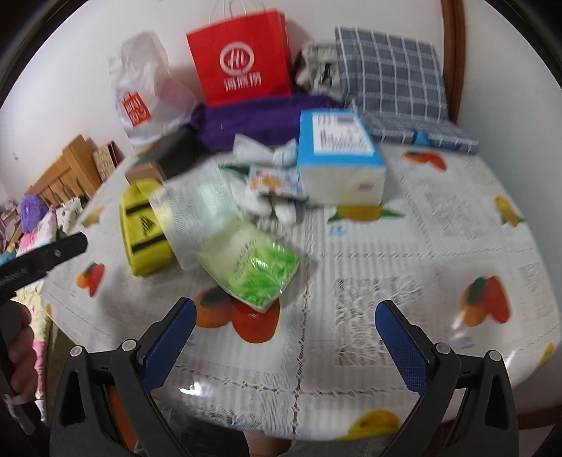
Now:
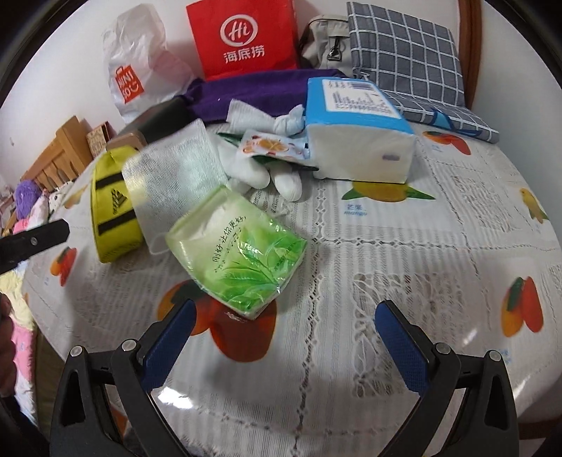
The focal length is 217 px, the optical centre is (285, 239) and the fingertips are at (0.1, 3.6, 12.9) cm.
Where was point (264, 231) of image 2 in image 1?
[269, 251]
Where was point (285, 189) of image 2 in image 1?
[283, 217]
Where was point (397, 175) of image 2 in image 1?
[372, 199]
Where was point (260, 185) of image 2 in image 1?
[265, 214]
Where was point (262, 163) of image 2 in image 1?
[265, 196]
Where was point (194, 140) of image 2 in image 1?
[210, 177]
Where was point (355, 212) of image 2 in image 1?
[337, 232]
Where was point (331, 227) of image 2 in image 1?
[319, 244]
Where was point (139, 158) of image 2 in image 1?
[164, 191]
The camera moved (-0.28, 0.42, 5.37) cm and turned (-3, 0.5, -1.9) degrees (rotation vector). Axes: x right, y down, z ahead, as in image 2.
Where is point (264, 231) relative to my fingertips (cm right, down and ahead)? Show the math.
Match in image 1: (269, 251)
Lens distortion: small
Corrected for the turn = (269, 251) rotated by (3, -0.5, 1.9) degrees = (267, 239)
Shift in y = 239 − 231 = 8 px, too small to triangulate
Depth by eye ≈ 12.3 cm
Right of the camera = (x − centre x) × depth / focal length = (264 − 285) × 12.3 / 217 = -1.2 cm
Down from the camera = (y − centre y) × depth / focal length = (231 − 239) × 12.3 / 217 = -0.5 cm
From the fingertips = (right, down, depth) − fingertips = (-1.2, -0.5, 12.3) − (0.1, 3.6, 12.9) = (-1.3, -4.1, -0.6) cm
Between the fingers? no
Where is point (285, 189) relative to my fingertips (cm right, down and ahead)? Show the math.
Match in image 1: (283, 217)
Lens distortion: small
Corrected for the turn = (283, 217) rotated by (3, -0.5, 1.9) degrees = (282, 205)
Shift in y = 205 − 189 = 16 px
Pixels from centre = 205 − 239 = -34 px
Depth = (focal length × move down − pixels from centre × move ahead) / shift = (217 × 0.42 − (-34) × 5.37) / 16 = (91.14 − (-182.58)) / 16 = 273.72 / 16 = 17.1 cm
Right of the camera = (x − centre x) × depth / focal length = (285 − 285) × 17.1 / 217 = 0.0 cm
Down from the camera = (y − centre y) × depth / focal length = (189 − 239) × 17.1 / 217 = -3.9 cm
From the fingertips = (right, down, depth) − fingertips = (0.0, -3.9, 17.1) − (0.1, 3.6, 12.9) = (-0.1, -7.5, 4.2) cm
Between the fingers? no
